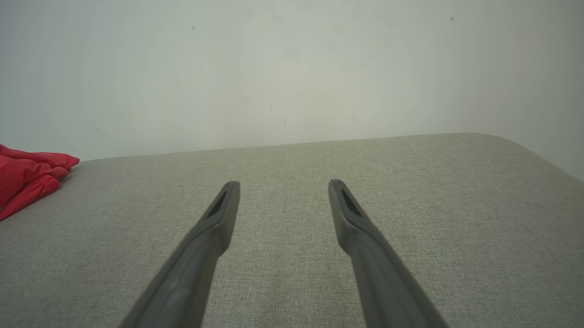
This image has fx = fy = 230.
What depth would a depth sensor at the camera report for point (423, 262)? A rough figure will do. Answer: around 8 in
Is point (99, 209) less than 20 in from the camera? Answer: yes
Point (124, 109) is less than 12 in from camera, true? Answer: no
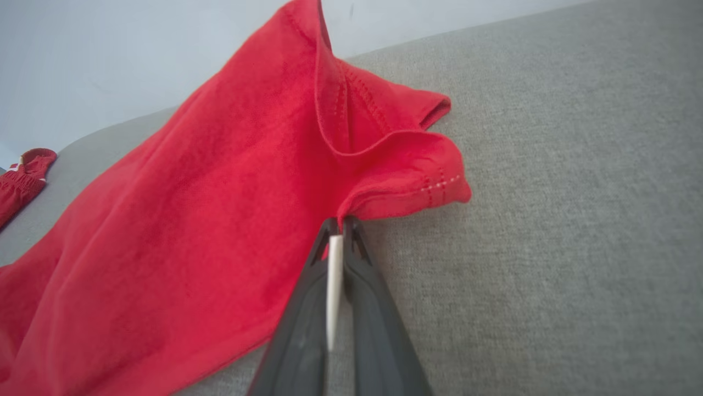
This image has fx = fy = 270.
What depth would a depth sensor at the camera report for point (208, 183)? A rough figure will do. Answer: around 5 in
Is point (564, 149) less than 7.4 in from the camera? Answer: yes
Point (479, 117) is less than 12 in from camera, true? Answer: yes
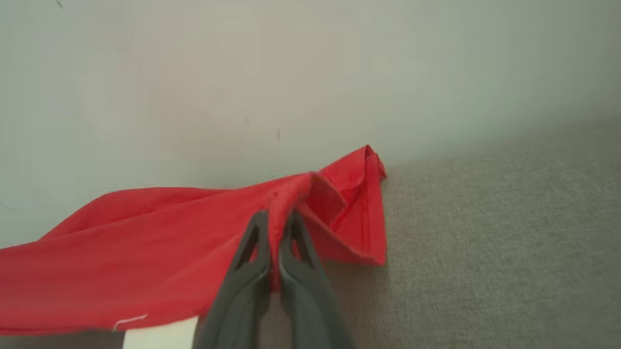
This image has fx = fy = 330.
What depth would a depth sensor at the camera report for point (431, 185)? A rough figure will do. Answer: around 10 in
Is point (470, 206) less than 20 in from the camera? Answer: yes
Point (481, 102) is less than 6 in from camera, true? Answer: no
